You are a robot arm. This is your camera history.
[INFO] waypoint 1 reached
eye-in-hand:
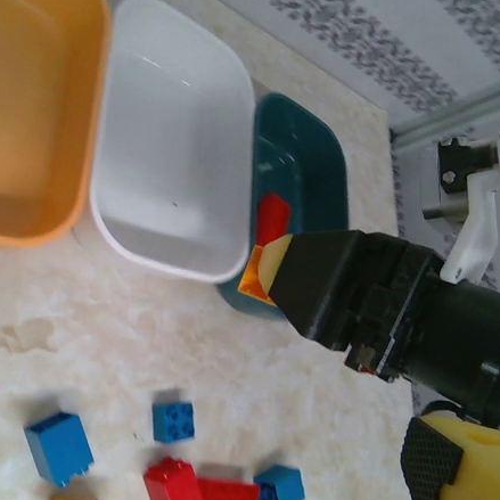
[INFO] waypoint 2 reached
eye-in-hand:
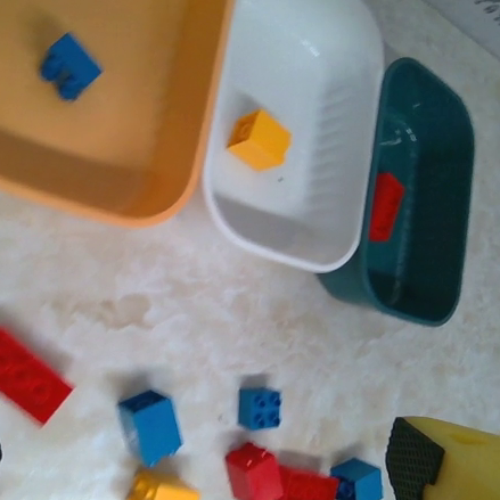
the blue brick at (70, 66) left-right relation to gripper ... Left
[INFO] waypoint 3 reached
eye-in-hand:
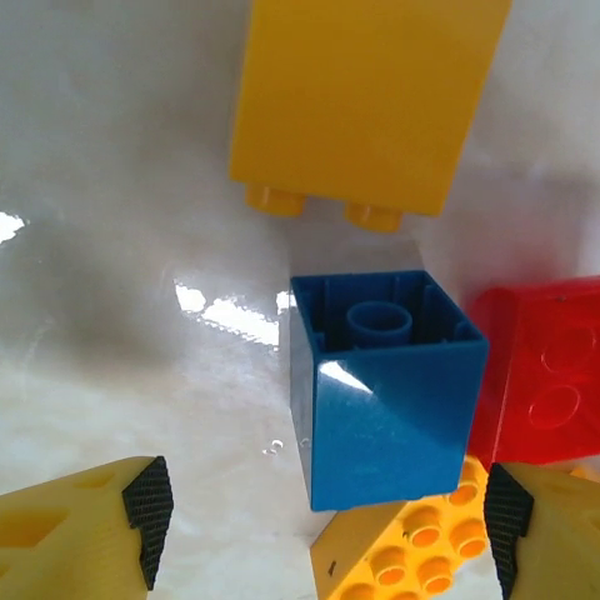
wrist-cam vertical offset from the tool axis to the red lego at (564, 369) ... 1.3cm up
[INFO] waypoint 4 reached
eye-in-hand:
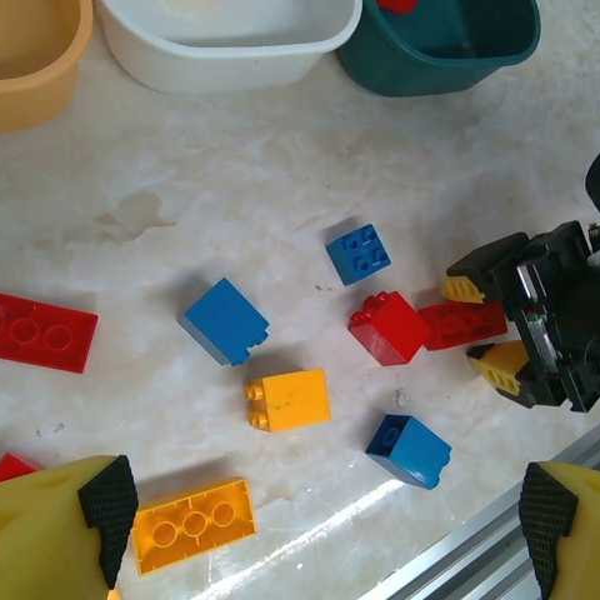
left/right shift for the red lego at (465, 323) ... 10.0cm to the right
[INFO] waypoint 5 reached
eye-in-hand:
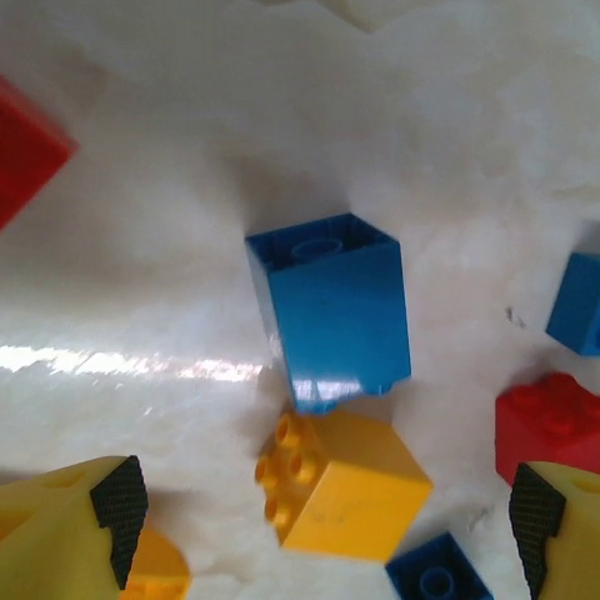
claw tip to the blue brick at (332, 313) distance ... 3.8cm
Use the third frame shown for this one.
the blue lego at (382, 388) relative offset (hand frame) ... 0.9cm to the right, then 2.1cm up, then 0.2cm forward
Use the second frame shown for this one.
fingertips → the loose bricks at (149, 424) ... 23.3cm
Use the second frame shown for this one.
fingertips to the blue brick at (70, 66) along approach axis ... 24.5cm
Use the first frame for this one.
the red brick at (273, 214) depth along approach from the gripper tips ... 41.5cm
